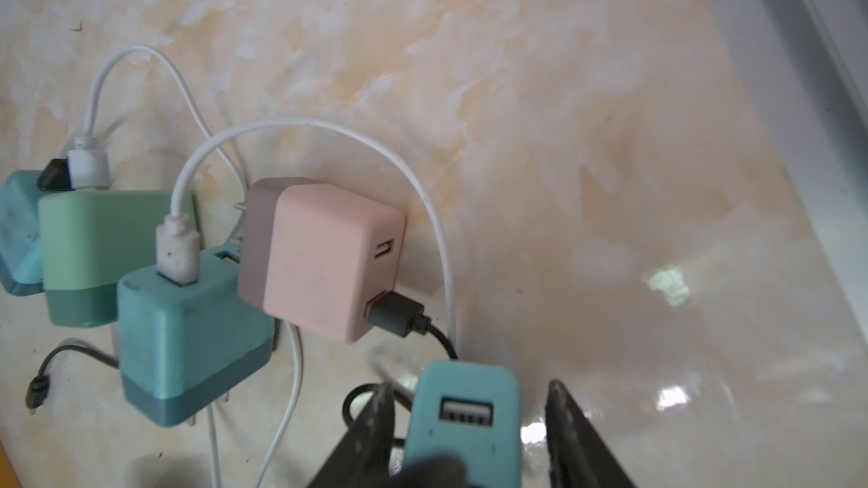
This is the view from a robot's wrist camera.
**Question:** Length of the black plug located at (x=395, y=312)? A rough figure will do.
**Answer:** 2 centimeters.

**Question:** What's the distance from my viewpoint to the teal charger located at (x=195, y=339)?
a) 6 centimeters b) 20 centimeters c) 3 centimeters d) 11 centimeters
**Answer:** d)

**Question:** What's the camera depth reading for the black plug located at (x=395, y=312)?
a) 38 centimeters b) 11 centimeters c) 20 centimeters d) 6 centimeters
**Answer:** b)

